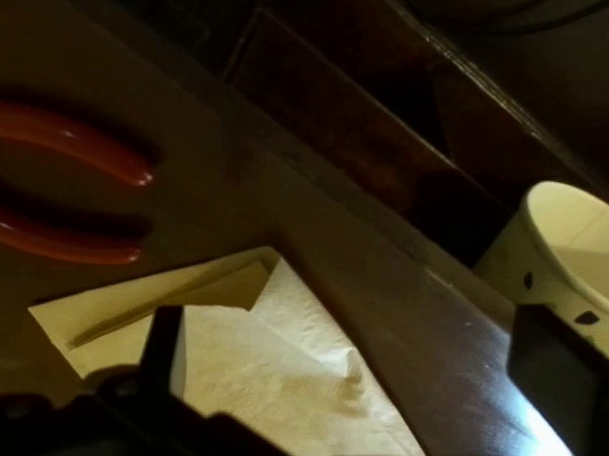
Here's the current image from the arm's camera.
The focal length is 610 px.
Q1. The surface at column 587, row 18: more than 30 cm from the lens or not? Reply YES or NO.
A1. YES

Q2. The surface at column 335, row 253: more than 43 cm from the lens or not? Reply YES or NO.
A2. NO

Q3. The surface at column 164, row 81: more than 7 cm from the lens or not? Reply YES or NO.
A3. YES

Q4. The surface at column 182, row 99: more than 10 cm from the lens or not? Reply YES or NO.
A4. YES

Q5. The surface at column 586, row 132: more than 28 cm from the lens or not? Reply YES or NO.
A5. YES

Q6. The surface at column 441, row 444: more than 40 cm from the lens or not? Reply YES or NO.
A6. NO

